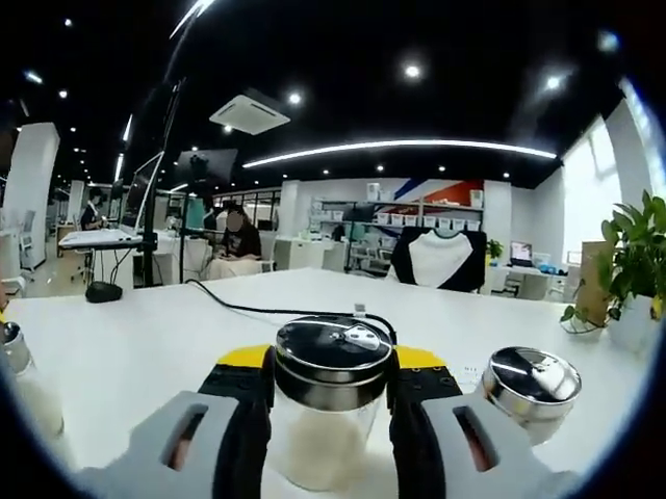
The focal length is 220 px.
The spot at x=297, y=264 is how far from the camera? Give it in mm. 3307 mm
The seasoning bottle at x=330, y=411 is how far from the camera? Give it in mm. 79 mm
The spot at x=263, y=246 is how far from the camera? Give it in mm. 2276 mm
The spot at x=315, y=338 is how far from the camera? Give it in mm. 100 mm
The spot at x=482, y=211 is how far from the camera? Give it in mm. 3753 mm
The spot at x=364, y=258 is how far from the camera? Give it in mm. 4561 mm
